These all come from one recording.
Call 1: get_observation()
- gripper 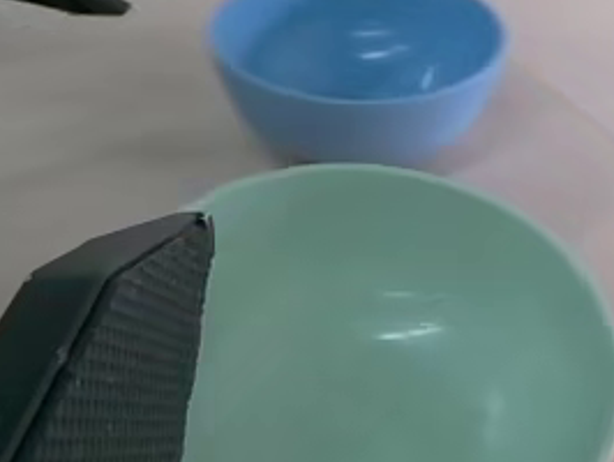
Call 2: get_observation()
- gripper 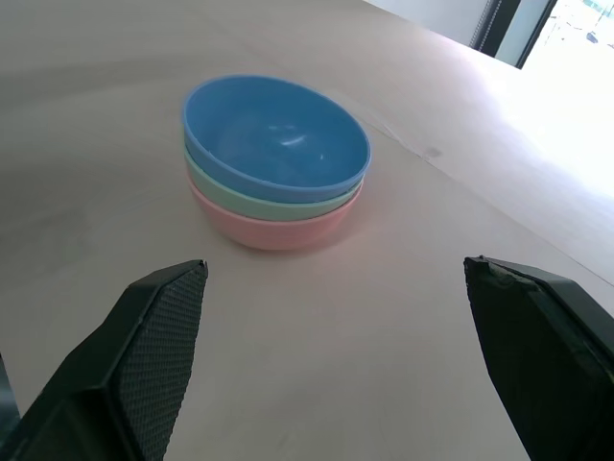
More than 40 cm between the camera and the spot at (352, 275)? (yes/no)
No
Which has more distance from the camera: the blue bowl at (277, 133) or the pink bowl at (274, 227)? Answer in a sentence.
In this photo, of the pink bowl at (274, 227) and the blue bowl at (277, 133), the more distant one is the blue bowl.
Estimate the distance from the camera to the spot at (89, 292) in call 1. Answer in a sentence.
The camera sees the spot at (89, 292) in call 1 at a depth of 7.7 cm.
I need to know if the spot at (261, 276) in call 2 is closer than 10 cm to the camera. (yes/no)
No
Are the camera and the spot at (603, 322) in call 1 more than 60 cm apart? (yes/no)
No
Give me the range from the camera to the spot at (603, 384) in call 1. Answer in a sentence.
The distance from the camera to the spot at (603, 384) in call 1 is 23.4 cm.
